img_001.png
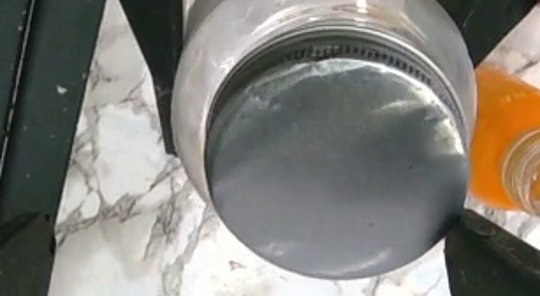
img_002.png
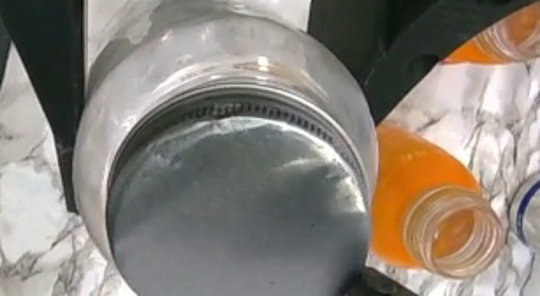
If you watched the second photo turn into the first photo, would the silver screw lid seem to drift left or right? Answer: right
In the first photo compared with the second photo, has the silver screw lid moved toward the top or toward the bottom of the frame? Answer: toward the top
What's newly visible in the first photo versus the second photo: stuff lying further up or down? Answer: down
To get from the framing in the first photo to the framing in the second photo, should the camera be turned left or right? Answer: right
